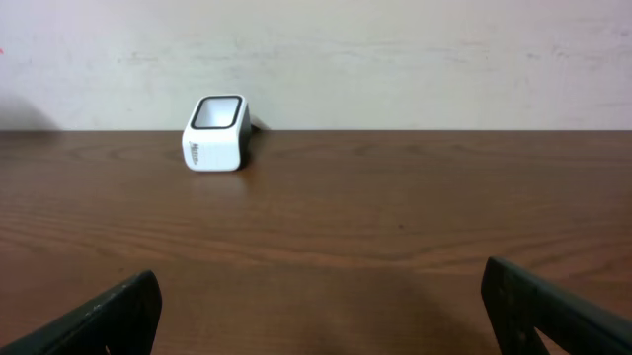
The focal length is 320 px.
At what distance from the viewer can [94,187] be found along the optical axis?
47.4 centimetres

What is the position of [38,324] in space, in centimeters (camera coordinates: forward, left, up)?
(28.0, 24.3, -13.1)

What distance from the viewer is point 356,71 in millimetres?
546

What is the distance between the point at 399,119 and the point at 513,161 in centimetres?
19.6

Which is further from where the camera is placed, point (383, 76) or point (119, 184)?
point (383, 76)

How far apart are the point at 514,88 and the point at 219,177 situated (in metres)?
0.504

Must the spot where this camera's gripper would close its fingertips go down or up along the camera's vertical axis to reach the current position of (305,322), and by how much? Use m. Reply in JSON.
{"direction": "down", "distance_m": 0.089}

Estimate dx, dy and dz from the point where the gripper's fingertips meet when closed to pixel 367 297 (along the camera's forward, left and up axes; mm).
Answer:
(193, -49, -74)

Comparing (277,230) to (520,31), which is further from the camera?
(520,31)

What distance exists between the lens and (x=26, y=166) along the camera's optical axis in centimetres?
54.5

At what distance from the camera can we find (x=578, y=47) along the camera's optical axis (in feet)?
1.610

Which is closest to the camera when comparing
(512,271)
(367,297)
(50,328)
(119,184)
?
(50,328)

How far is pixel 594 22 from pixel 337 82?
1.285ft

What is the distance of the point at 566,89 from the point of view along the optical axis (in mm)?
524

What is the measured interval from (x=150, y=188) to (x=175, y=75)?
238 mm

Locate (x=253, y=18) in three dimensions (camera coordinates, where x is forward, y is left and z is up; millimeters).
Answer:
(520, 98, 258)

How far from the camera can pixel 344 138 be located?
1.886ft

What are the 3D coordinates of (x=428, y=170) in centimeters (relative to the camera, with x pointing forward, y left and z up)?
(47.0, -16.9, 0.9)

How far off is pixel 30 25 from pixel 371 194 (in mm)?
670

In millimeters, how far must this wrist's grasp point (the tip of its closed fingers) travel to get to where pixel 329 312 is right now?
201

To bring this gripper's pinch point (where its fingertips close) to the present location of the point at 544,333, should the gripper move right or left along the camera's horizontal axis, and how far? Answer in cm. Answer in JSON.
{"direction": "right", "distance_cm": 5.3}

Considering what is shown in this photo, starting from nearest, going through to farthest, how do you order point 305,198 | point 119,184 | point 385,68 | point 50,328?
point 50,328 < point 305,198 < point 119,184 < point 385,68

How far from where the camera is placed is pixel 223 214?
40.4 centimetres

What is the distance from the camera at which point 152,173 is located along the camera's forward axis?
50.4 centimetres

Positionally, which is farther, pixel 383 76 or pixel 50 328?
pixel 383 76

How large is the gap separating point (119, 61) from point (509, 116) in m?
0.707

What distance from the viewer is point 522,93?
0.534 meters
